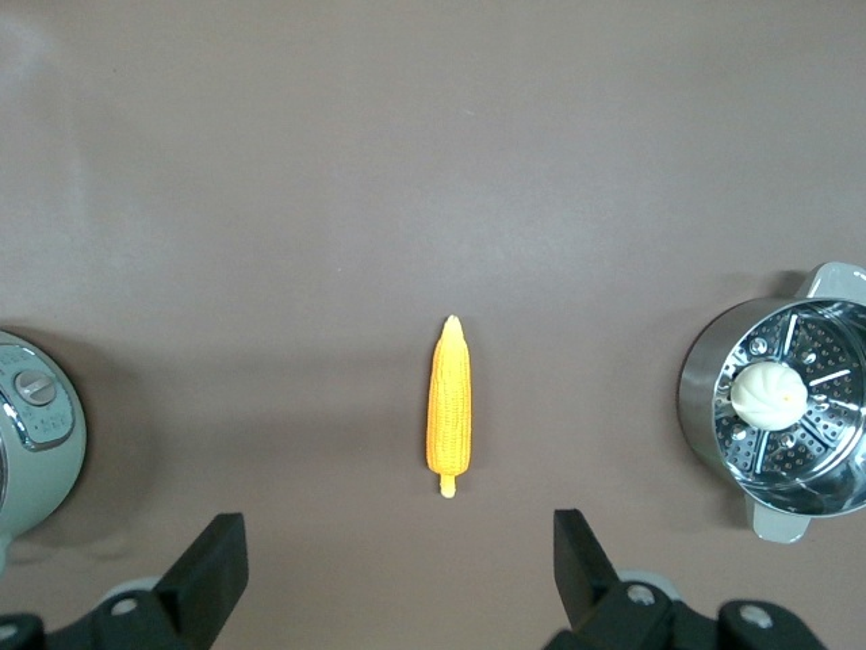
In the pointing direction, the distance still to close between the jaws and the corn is forty-two centimetres.
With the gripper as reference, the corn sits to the right.
